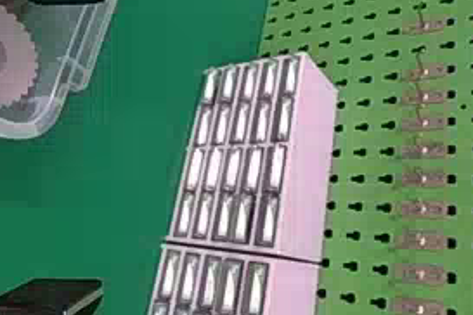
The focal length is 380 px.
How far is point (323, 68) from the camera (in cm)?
80.4
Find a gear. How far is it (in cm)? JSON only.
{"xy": [2, 45], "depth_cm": 34.5}
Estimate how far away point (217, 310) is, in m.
0.522
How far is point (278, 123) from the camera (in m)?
0.599
